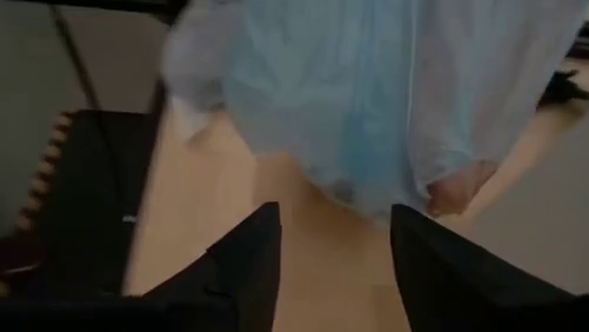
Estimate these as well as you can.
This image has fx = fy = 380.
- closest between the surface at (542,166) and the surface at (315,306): surface at (542,166)
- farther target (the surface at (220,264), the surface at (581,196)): surface at (581,196)
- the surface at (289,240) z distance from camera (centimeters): 42
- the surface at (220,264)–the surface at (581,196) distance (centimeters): 24
